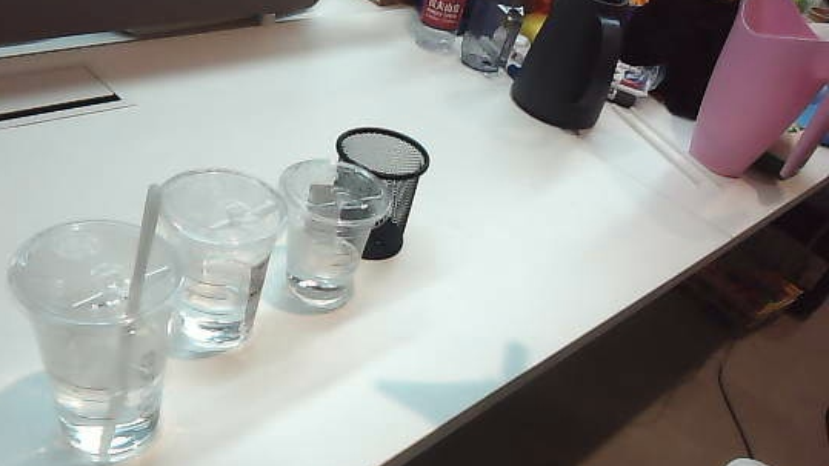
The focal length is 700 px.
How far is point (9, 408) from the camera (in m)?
0.50
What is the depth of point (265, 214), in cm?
52.1
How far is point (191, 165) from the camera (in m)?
0.77
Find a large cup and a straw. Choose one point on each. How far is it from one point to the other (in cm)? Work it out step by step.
Large cup: at (71, 271), depth ≈ 40.5 cm
Straw: at (119, 363), depth ≈ 43.2 cm
Difference in the image plane ≈ 5.7 cm
Depth difference = 43.2 − 40.5 = 2.7 cm
Total distance = √(difference in the image plane² + depth difference²) = √(5.7² + 2.7²) = 6.3 cm
